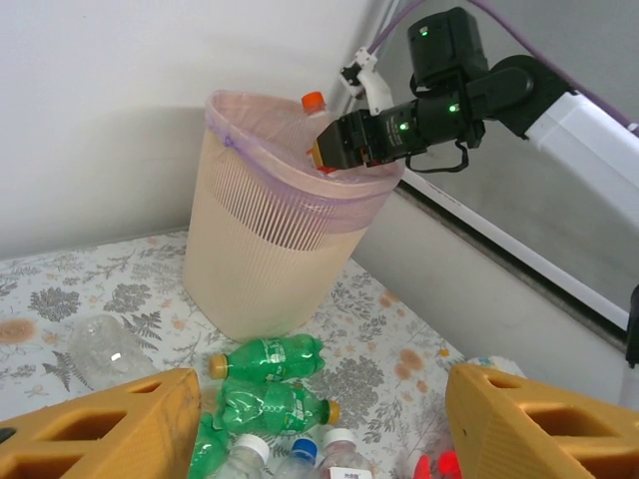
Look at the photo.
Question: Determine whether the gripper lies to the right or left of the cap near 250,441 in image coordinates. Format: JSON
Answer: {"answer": "right"}

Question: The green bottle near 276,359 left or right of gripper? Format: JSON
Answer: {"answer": "left"}

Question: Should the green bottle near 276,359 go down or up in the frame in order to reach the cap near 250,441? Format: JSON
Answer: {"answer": "down"}

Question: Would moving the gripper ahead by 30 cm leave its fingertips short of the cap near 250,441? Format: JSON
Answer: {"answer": false}

